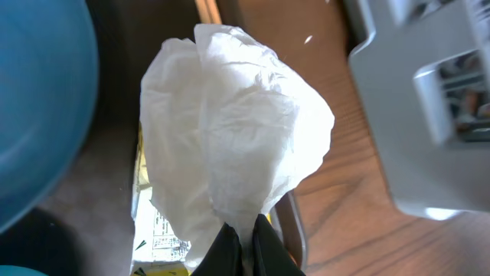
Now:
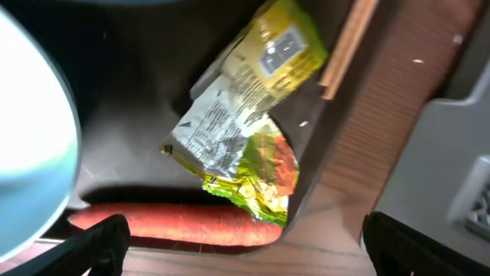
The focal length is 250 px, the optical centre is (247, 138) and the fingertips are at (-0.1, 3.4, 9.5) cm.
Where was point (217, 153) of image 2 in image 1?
[186, 243]
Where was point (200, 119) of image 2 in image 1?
[151, 232]
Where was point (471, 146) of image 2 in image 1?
[403, 73]
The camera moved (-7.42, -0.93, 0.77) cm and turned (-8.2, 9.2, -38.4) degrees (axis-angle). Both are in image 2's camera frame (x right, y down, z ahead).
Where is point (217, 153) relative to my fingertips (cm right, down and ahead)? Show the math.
Same point in image 1: (186, 243)
Lens distortion: small
Without the rotation = (186, 243) rotated by (8.2, -9.2, 38.4) degrees = (103, 137)
Disparity in x = 103 - 217 = -114 px
Pixels from centre = 103 - 247 = -144 px
Depth = (focal length * move right - pixels from centre * move ahead) / disparity = (250 * (-7.42) - (-144) * 0.77) / (-114) = (-1855 - (-110.88)) / (-114) = -1744.12 / (-114) = 15.3 cm
Right of the camera = (x - centre x) * depth / focal length = (217 - 247) * 15.3 / 250 = -1.8 cm
Down from the camera = (y - centre y) * depth / focal length = (153 - 138) * 15.3 / 250 = 0.9 cm
From the fingertips = (right, down, depth) - fingertips = (-1.8, 0.9, 15.3) - (-0.1, 3.4, 9.5) = (-1.7, -2.5, 5.8) cm
If I closed now, would that point be between the fingertips? no
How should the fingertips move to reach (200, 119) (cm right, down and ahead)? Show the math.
Same point in image 1: (151, 232)
Lens distortion: small
Without the rotation = (151, 232) rotated by (8.2, -9.2, 38.4) degrees = (77, 105)
Disparity in x = 77 - 200 = -123 px
Pixels from centre = 77 - 247 = -170 px
Depth = (focal length * move right - pixels from centre * move ahead) / disparity = (250 * (-7.42) - (-170) * 0.77) / (-123) = (-1855 - (-130.9)) / (-123) = -1724.1 / (-123) = 14.0 cm
Right of the camera = (x - centre x) * depth / focal length = (200 - 247) * 14.0 / 250 = -2.6 cm
Down from the camera = (y - centre y) * depth / focal length = (119 - 138) * 14.0 / 250 = -1.1 cm
From the fingertips = (right, down, depth) - fingertips = (-2.6, -1.1, 14.0) - (-0.1, 3.4, 9.5) = (-2.5, -4.5, 4.5) cm
If I closed now, would that point be between the fingertips? no
